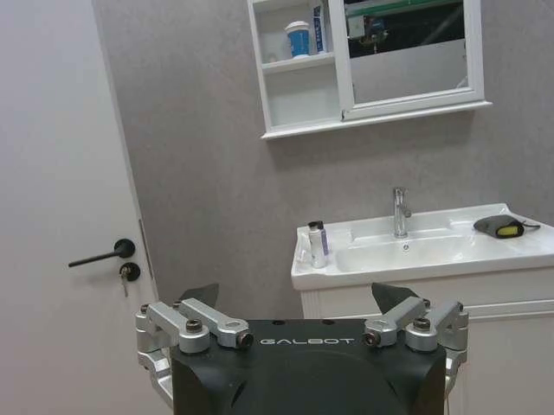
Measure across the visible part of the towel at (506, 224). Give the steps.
True span ≈ 7.7 cm
Endpoints: (506, 215), (506, 238)
Apparent span = 238 - 215 = 23 px
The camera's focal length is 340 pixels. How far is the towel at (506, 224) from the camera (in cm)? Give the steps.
Distance from the camera = focal length · true span / apparent span = 340 · 7.7 / 23 = 113.8 cm
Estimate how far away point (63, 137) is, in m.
0.80
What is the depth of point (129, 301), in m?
0.89
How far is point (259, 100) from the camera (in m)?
1.27
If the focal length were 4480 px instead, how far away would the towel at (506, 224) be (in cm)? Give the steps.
Distance from the camera = focal length · true span / apparent span = 4480 · 7.7 / 23 = 1499.8 cm
